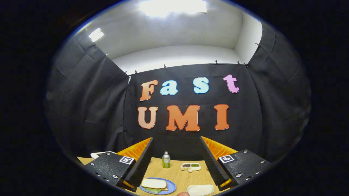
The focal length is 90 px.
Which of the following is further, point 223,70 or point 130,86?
point 130,86

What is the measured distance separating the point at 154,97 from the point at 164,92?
0.16 meters

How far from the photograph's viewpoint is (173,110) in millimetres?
1031

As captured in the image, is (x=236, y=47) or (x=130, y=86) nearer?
(x=130, y=86)

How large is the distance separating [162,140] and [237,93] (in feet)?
3.64

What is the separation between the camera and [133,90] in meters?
1.37

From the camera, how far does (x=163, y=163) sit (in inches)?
21.41

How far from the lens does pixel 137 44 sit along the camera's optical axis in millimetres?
1915

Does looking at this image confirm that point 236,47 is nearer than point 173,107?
No

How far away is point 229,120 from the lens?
32.92 inches

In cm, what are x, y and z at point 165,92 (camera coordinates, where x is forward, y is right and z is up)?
(117.0, -14.6, 14.1)

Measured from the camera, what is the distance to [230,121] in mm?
828

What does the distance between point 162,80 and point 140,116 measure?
2.219 feet

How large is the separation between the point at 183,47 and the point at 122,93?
6.646 feet

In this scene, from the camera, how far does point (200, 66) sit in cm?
120.4

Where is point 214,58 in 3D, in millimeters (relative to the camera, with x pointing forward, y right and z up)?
(1770, 919, 1202)

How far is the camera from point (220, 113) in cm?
88.9
